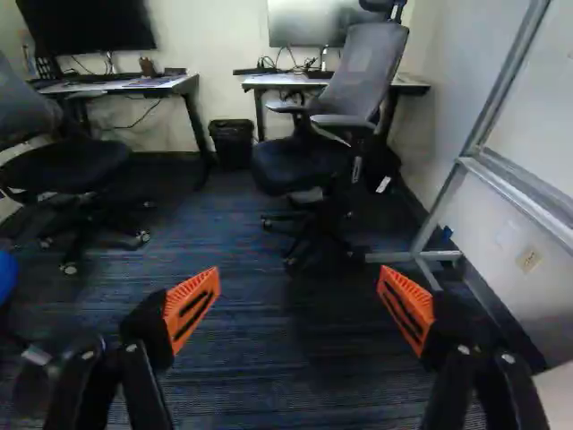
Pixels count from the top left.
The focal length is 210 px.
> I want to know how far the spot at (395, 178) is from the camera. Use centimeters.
164 centimeters
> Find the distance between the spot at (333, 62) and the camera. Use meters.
1.62 meters
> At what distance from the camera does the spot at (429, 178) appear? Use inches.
56 inches
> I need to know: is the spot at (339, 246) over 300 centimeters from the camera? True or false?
false
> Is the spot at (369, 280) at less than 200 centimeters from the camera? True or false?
true
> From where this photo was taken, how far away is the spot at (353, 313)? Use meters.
0.99 meters
